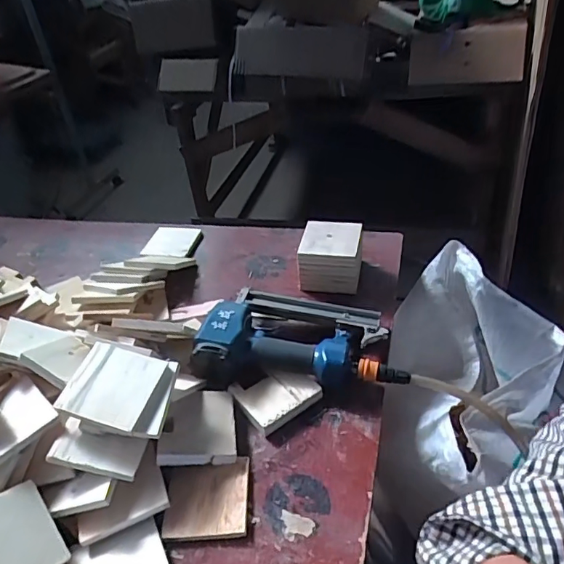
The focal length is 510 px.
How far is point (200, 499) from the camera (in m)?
0.537
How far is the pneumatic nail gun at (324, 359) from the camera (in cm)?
68.2
